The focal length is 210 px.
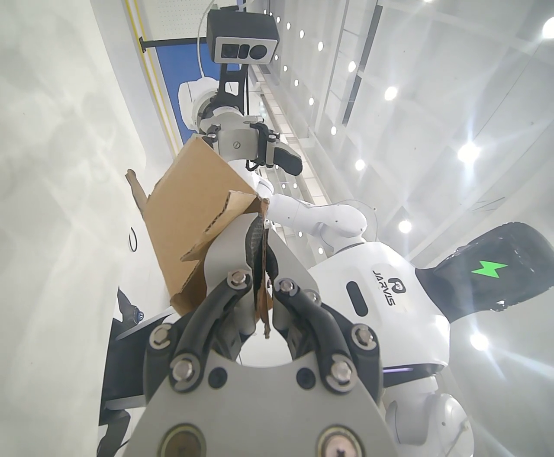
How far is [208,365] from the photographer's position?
0.201 ft

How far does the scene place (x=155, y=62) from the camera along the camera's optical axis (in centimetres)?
227.0

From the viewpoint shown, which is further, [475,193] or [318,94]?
[318,94]

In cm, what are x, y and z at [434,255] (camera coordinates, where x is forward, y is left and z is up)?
(369.6, -313.9, -42.0)

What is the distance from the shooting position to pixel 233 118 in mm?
254

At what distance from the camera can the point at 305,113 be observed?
6.312 m

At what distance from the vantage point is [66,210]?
265mm

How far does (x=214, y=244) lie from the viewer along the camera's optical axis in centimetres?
10.6

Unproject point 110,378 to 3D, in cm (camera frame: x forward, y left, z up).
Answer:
(59.0, 46.8, -44.2)

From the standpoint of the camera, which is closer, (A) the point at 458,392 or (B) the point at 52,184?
(B) the point at 52,184

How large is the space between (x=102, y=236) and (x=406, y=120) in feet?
16.191

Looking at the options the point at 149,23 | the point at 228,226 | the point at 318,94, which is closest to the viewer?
the point at 228,226

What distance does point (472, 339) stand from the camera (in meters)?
3.102

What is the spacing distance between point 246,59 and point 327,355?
0.873 ft

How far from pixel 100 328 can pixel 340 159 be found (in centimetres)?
604.2

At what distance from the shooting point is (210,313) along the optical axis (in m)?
0.075

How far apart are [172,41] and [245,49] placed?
2907 millimetres

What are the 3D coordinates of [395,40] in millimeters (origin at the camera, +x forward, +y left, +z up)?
(3445, -2365, 3478)

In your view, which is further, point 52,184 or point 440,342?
point 440,342

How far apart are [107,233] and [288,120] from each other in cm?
751.7

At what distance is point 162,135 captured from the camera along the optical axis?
8.945ft

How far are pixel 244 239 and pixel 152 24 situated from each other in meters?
3.159

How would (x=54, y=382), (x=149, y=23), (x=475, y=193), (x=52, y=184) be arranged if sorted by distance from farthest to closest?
1. (x=475, y=193)
2. (x=149, y=23)
3. (x=52, y=184)
4. (x=54, y=382)
